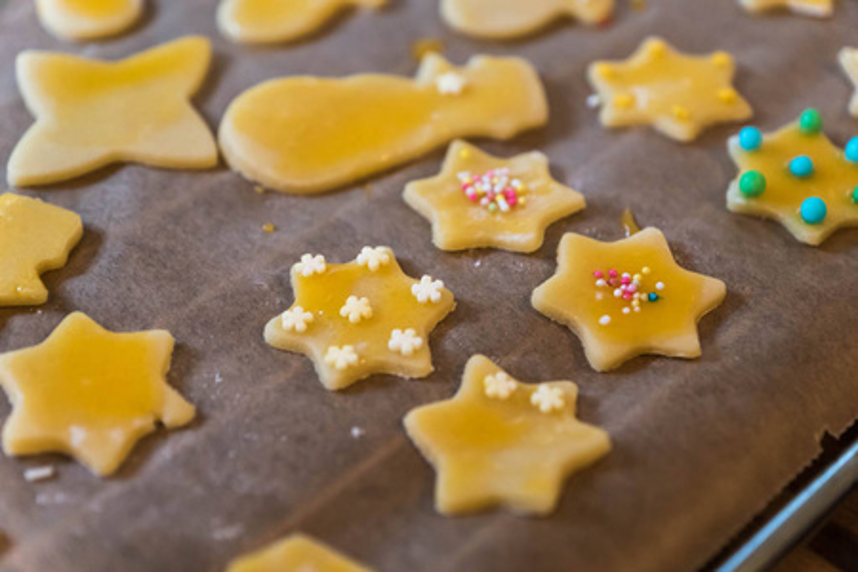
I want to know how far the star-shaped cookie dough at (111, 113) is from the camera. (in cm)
Close to 40.0 centimeters.
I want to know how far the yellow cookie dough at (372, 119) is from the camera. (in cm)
Close to 40.3 centimeters.
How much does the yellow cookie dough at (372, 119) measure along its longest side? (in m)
I'd say 0.089 meters.
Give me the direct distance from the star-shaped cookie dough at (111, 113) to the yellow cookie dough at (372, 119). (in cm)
~7.2 centimeters
